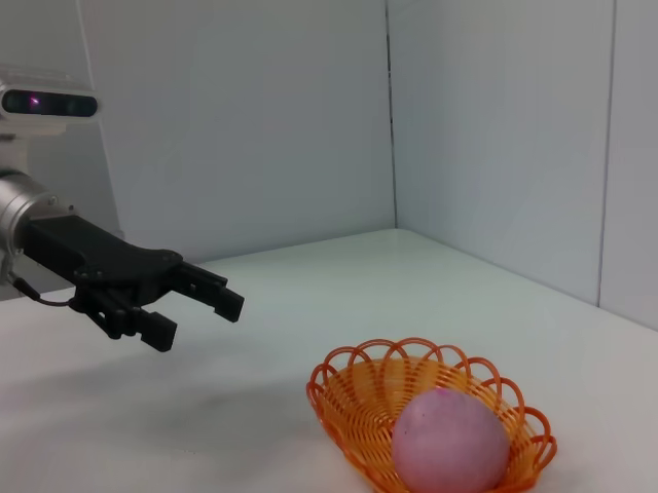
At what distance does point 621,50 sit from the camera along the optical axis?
1.762 feet

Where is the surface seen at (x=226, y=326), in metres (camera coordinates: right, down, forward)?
(-0.111, 0.079, 0.635)

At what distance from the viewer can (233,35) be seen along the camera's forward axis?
802 mm

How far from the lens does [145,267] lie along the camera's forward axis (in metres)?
0.411

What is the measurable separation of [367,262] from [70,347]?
1.200ft

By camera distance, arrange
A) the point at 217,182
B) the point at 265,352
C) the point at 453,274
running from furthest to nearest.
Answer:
1. the point at 217,182
2. the point at 453,274
3. the point at 265,352

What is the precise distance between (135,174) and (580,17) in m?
0.545

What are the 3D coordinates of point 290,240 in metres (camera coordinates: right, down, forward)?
(-0.066, -0.011, 0.906)

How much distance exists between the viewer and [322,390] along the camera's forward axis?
0.427m

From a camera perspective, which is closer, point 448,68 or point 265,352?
point 265,352

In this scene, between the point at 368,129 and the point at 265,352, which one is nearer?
the point at 265,352

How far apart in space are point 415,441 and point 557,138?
397mm

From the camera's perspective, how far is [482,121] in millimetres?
726

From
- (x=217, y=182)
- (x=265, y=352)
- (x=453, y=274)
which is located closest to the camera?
(x=265, y=352)

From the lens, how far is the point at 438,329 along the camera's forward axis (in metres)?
0.592

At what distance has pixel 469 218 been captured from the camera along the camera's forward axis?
78.9 centimetres

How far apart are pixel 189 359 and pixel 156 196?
322 mm

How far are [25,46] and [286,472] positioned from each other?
934 millimetres

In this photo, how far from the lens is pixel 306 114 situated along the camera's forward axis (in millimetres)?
865

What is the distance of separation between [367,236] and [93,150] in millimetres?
544

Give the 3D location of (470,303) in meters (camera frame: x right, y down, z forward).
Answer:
(0.140, 0.057, 0.648)

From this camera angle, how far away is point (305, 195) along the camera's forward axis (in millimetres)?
897
